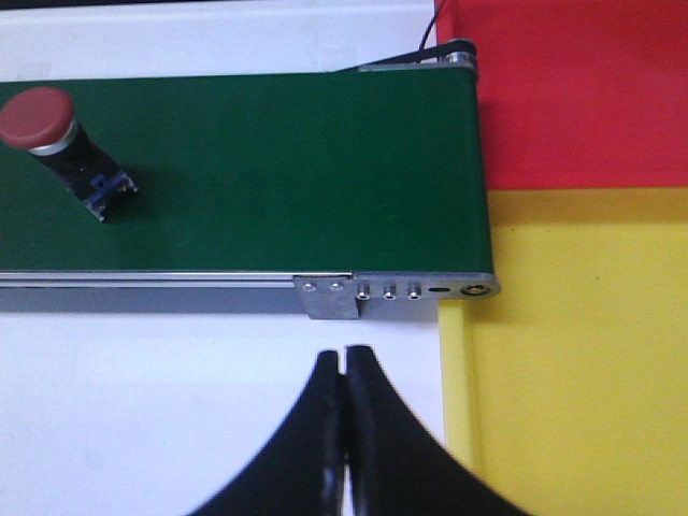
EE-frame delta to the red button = 0.153 m left, 0.038 m up, 0.167 m forward.
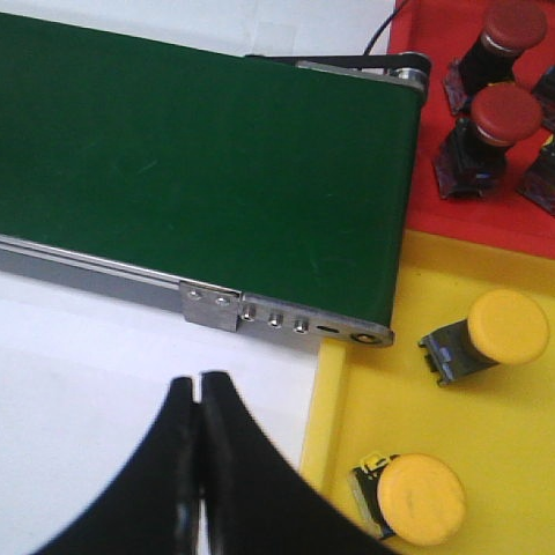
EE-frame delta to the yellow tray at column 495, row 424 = 0.170 m right, 0.134 m down, 0.184 m forward.
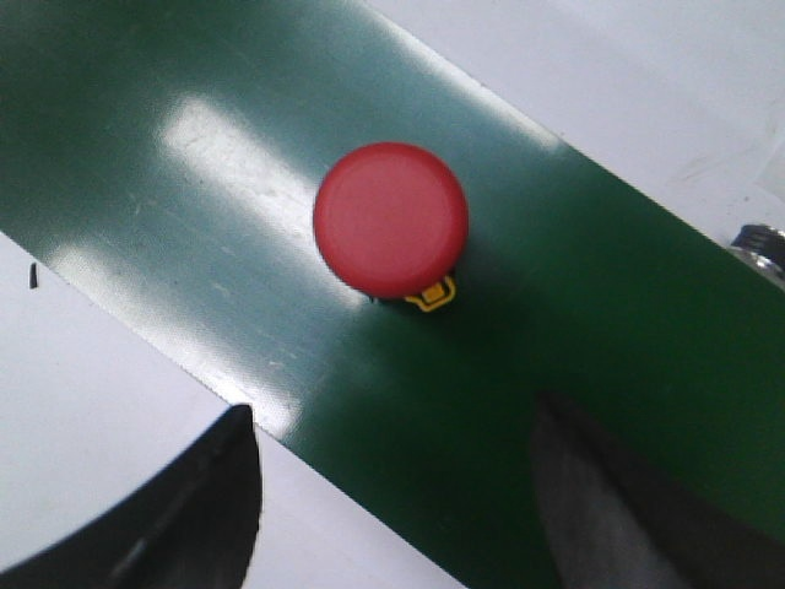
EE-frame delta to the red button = 0.003 m left, 0.050 m up, 0.016 m back.
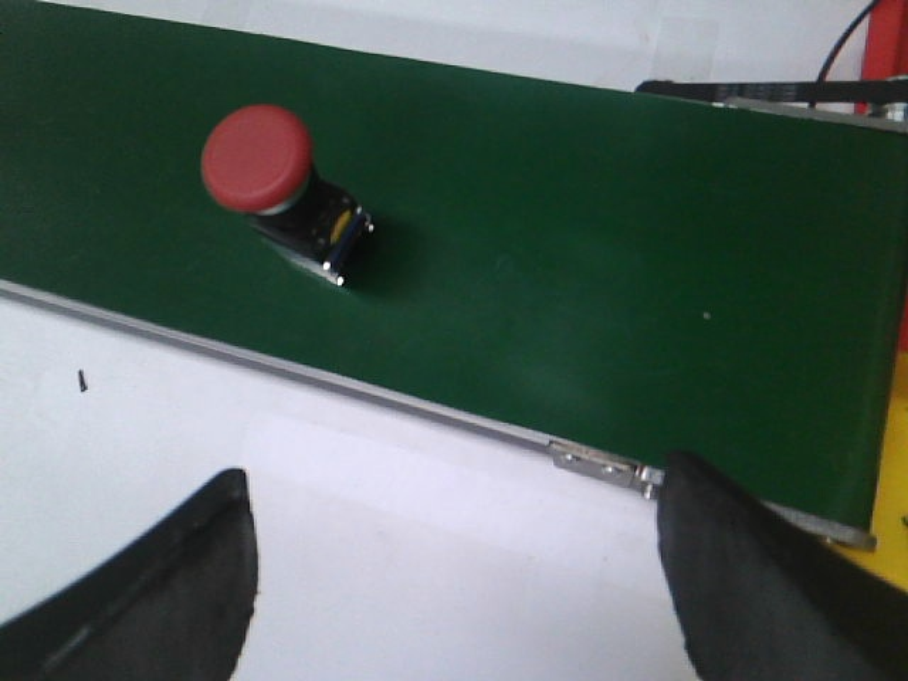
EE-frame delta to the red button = 0.067 m left, 0.042 m up, 0.137 m forward.
